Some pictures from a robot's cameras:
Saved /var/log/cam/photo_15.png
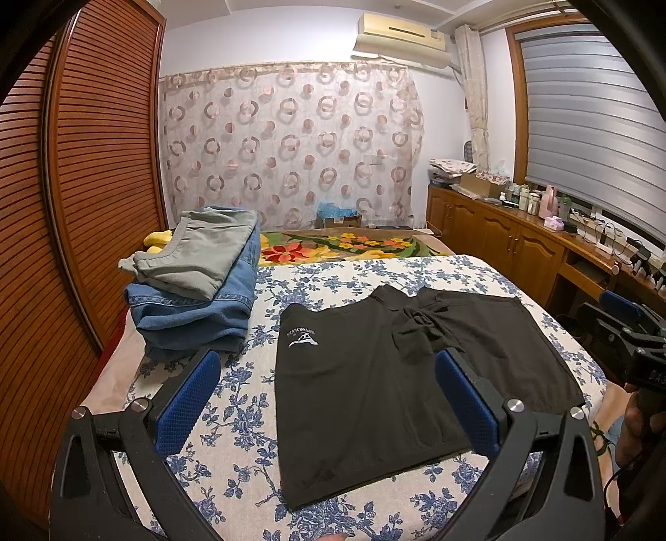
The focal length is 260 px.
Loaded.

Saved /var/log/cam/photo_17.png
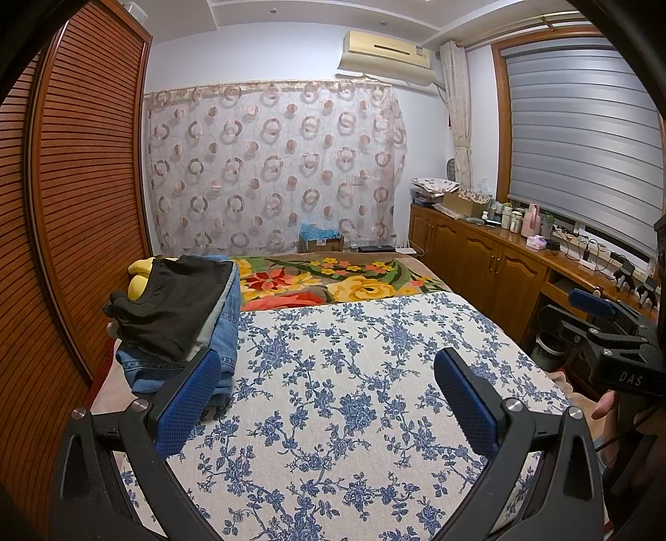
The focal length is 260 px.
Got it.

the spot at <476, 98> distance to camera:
1492 mm.
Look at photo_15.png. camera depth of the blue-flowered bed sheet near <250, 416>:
218 mm.
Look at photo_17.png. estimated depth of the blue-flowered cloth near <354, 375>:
358 mm.
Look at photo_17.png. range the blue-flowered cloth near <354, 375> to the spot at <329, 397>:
56 mm.
